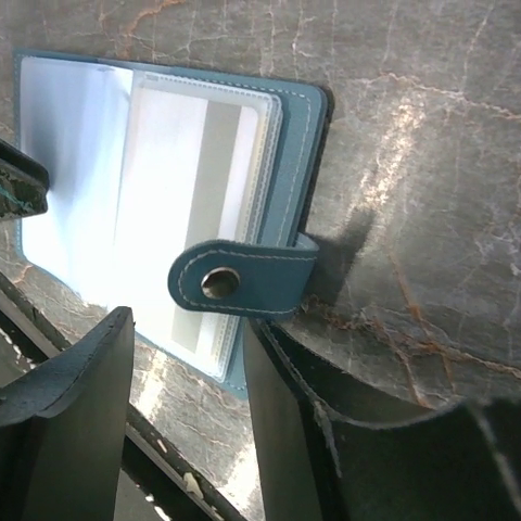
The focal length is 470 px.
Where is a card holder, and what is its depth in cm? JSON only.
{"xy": [205, 259], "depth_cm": 11.7}
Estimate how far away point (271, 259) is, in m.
0.124
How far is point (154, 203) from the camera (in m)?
0.169
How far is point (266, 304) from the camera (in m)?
0.130
